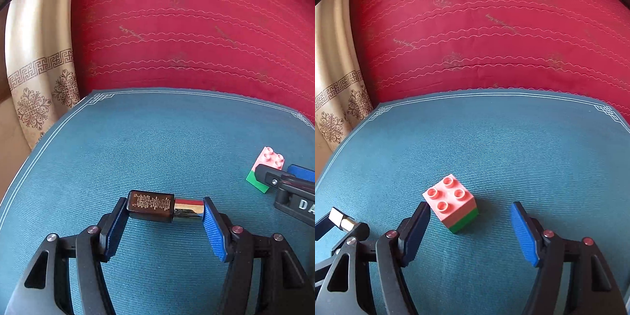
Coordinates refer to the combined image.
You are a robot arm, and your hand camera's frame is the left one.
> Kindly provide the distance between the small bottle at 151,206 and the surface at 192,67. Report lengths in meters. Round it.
About 0.47 m.
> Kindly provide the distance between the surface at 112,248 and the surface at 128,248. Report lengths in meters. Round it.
About 0.05 m.
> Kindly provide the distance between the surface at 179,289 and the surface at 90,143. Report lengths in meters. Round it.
About 0.23 m.
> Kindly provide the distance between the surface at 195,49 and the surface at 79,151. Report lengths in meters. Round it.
About 0.45 m.
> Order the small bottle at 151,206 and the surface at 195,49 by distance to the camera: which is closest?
The small bottle at 151,206.
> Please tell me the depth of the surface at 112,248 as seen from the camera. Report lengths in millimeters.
About 71 mm.
